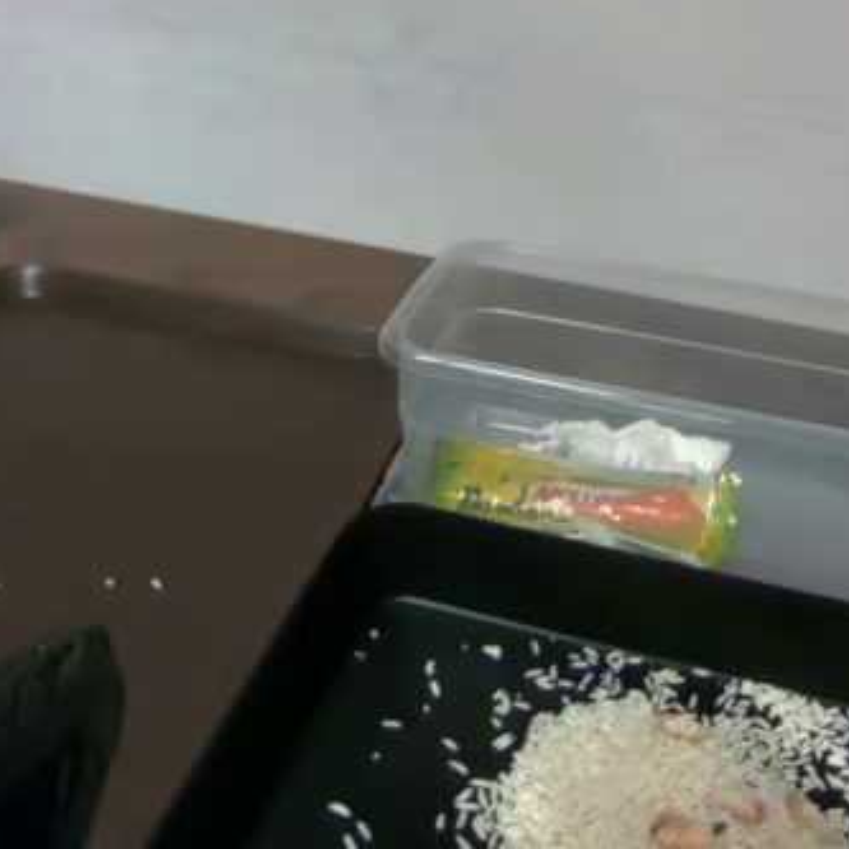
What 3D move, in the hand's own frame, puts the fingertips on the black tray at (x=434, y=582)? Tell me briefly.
It's 0.031 meters left, 0.132 meters down and 0.189 meters forward.
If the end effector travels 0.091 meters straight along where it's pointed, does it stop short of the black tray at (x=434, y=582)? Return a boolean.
true
